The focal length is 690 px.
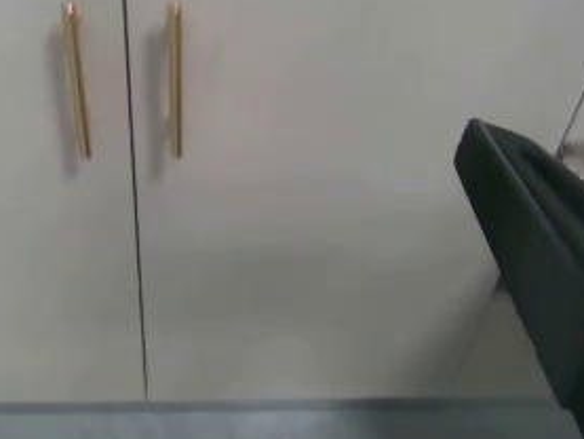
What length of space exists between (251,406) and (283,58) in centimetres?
66.6

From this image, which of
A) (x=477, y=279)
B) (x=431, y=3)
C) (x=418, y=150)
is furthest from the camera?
(x=477, y=279)

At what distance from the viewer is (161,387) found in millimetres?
924

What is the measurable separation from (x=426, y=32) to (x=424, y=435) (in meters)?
0.703

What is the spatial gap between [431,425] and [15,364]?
24.59 inches

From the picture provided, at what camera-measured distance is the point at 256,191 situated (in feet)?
2.245

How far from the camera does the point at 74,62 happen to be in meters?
0.515

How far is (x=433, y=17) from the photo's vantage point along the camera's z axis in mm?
573

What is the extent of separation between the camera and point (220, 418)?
106.5 cm

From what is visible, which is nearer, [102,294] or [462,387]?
[102,294]

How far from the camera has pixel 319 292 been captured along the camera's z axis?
81.7 cm

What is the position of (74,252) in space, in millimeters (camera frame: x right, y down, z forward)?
(-231, 36, 710)

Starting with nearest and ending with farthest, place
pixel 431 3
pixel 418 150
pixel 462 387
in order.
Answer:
pixel 431 3 → pixel 418 150 → pixel 462 387

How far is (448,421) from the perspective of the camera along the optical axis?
111.9cm

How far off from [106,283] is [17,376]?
0.750 ft

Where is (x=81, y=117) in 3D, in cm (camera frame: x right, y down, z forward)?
(-17.7, -8.6, 55.7)

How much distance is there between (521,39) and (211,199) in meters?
0.306

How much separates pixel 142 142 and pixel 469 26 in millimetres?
292

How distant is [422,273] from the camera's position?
81.5cm

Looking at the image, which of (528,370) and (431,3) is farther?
(528,370)

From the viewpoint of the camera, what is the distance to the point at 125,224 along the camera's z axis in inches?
27.26

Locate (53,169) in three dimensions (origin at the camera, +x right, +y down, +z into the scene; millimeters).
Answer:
(-225, -46, 624)
